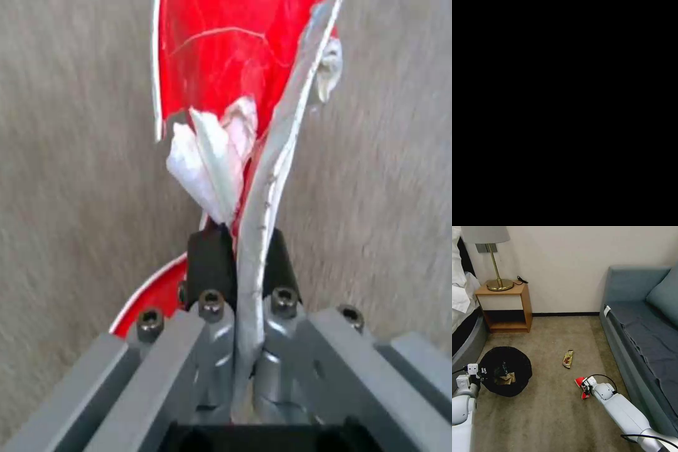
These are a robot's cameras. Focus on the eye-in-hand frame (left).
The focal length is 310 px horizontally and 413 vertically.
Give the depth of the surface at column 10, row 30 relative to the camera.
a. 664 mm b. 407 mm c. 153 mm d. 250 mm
c
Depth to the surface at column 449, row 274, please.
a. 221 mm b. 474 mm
a
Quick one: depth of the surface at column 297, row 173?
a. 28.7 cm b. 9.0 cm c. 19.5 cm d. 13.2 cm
c
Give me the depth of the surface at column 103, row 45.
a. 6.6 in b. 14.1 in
a
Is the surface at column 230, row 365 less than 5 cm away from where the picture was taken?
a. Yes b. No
b
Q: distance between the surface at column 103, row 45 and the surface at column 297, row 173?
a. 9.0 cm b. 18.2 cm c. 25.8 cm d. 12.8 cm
d
